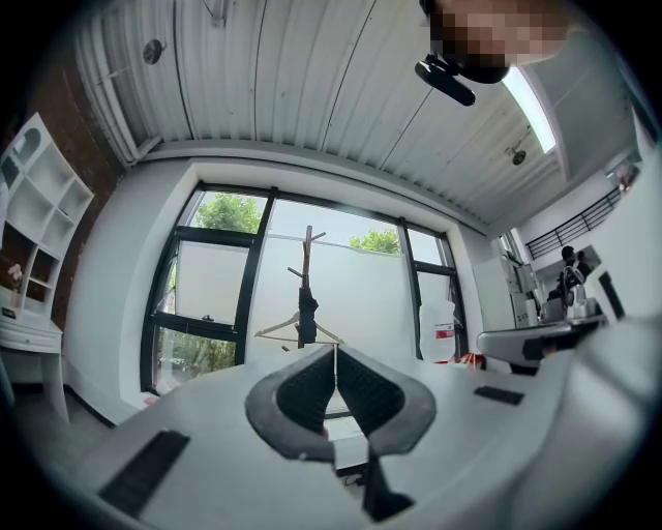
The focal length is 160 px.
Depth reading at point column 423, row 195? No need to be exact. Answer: 1.7 m
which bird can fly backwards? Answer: a hummingbird can fly backwards.
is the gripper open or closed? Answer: the gripper's jaws look closed, with their tips together.
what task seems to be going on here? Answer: it's not clear from this photo, since the gripper is just pointing towards a wooden stand by the window and doesn't seem to be holding anything.
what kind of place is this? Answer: a white room with big windows
